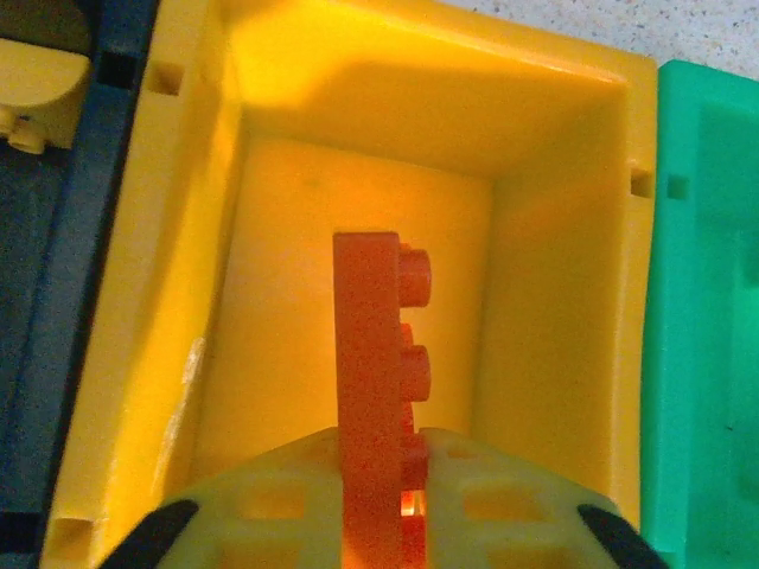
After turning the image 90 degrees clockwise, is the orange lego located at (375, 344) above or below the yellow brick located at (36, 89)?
below
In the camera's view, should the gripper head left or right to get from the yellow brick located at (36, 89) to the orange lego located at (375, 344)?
right
